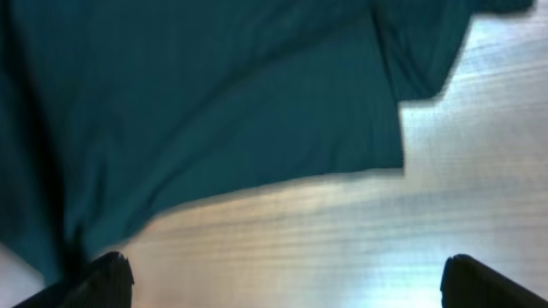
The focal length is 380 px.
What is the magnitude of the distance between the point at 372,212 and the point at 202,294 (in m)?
0.18

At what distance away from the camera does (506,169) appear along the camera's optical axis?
24.6cm

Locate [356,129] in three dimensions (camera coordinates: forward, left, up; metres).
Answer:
(0.279, -0.061, 0.018)

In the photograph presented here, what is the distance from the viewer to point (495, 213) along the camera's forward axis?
9.91 inches

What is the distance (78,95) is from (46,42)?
0.07 m

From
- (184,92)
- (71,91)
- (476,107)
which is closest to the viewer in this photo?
(476,107)

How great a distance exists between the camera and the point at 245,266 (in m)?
0.33

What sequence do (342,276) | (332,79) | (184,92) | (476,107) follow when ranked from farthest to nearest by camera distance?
(184,92)
(342,276)
(332,79)
(476,107)

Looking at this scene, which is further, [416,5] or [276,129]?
[276,129]

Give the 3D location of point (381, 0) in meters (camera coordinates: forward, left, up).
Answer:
(0.258, -0.075, 0.107)

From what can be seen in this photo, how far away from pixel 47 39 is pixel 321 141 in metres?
0.30

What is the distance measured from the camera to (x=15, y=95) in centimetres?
40.7

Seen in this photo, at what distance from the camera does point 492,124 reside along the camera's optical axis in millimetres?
245

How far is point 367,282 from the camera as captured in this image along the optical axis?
0.962 ft

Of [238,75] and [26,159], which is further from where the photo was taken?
[26,159]

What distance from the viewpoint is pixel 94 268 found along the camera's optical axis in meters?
0.08

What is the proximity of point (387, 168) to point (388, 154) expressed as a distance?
1.0 cm

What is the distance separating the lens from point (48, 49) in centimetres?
38.7

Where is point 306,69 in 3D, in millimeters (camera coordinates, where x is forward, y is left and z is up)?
(285, -25, 64)

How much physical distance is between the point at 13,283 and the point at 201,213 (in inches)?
11.32

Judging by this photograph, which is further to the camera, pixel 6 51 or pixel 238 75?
pixel 6 51

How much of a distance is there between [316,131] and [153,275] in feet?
0.72

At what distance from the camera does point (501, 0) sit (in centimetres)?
23.2
